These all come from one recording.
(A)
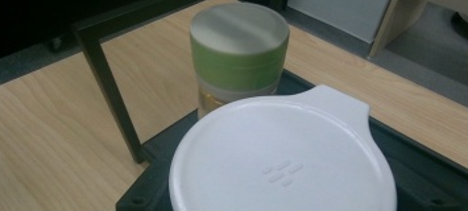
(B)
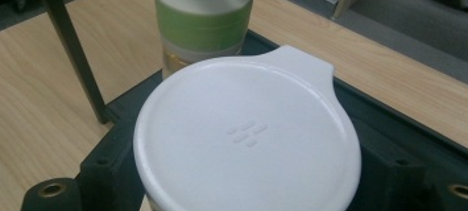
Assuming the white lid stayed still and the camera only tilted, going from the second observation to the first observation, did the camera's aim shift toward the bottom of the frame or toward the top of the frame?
Toward the top of the frame
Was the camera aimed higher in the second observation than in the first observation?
No
